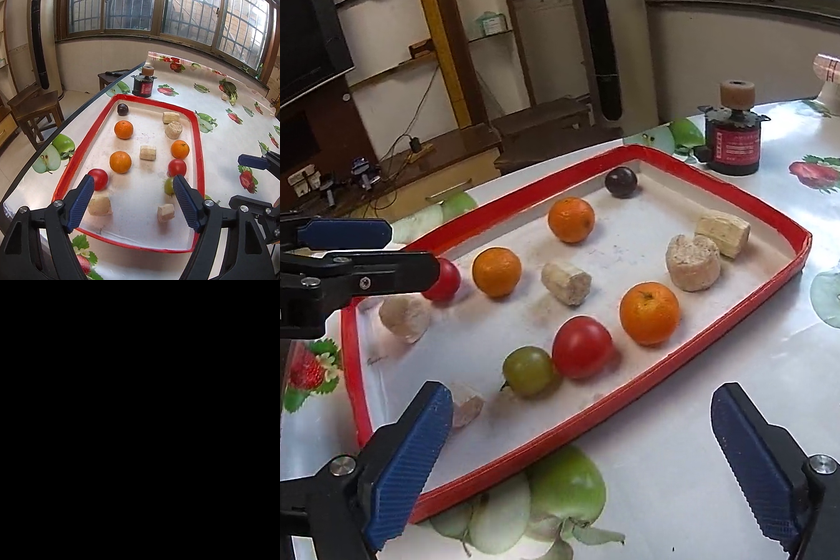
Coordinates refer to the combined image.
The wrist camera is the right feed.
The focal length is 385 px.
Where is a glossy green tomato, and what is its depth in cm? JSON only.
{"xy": [528, 369], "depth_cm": 19.6}
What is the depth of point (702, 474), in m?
0.16
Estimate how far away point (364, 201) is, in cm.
153.0
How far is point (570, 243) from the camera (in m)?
0.30
